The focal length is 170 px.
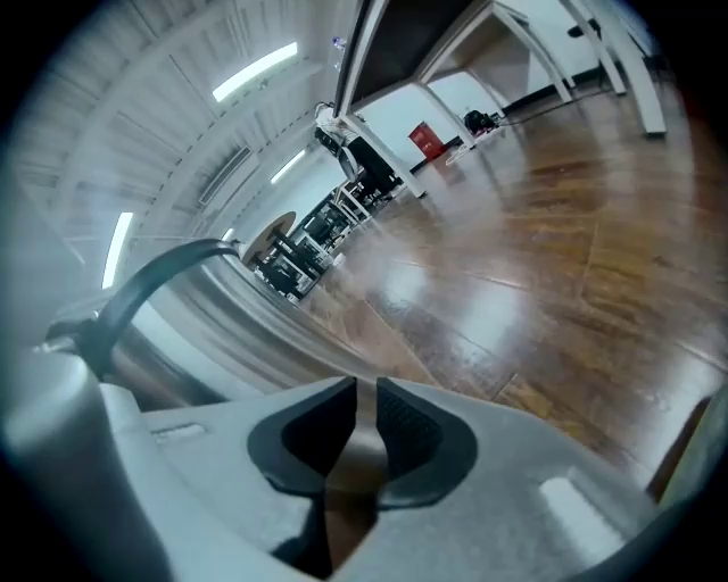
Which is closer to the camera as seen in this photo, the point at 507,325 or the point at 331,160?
the point at 507,325

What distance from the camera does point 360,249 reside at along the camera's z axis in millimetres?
1262

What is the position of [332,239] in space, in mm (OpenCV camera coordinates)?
(-890, -1357, 4321)

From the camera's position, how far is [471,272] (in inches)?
11.30

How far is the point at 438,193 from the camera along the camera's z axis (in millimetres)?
763

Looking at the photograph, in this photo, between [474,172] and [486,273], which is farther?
[474,172]

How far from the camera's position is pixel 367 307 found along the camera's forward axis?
51.0cm

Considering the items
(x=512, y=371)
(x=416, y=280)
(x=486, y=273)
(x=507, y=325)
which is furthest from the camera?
(x=416, y=280)

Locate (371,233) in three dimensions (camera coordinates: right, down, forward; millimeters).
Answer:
(38, -479, 1382)

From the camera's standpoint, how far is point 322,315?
2.650 ft

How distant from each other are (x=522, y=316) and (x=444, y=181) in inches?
39.51

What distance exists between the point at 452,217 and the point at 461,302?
0.354 metres

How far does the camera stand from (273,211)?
4470 mm

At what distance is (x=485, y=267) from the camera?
26.7 cm

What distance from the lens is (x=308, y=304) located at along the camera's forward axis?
1.330 m

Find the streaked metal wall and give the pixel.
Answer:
(217, 324)

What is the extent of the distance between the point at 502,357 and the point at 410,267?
0.351 meters

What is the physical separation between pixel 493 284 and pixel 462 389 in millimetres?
164
